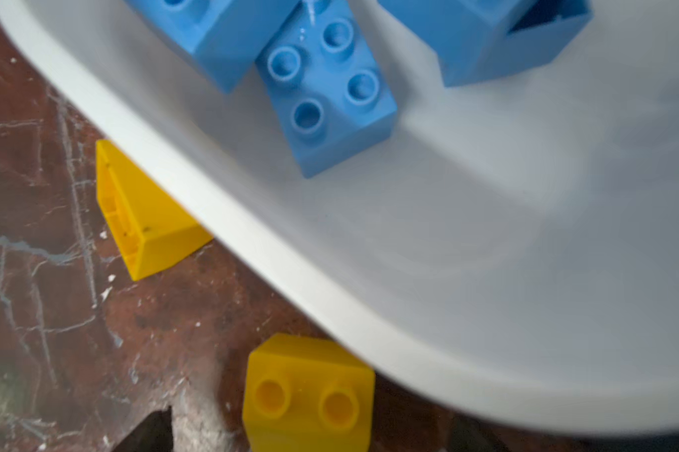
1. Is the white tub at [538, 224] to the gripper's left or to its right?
right
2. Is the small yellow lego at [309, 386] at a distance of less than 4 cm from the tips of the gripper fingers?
yes
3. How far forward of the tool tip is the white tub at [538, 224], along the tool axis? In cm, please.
approx. 2.6 cm
